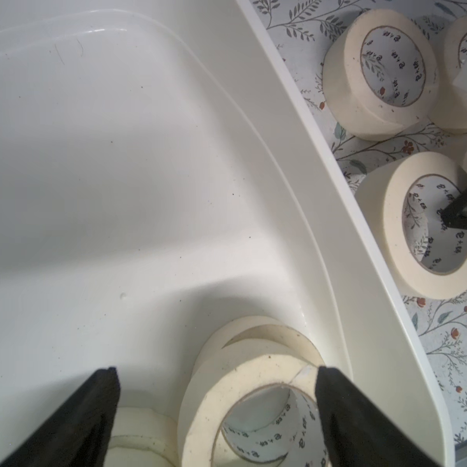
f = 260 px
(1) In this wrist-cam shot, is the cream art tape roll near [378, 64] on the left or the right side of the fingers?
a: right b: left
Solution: a
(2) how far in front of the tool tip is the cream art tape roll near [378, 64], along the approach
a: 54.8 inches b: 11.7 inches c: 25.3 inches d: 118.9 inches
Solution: b
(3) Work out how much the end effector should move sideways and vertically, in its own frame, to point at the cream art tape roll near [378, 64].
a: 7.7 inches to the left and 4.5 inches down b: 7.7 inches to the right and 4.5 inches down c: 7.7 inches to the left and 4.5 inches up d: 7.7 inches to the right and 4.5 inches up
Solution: d
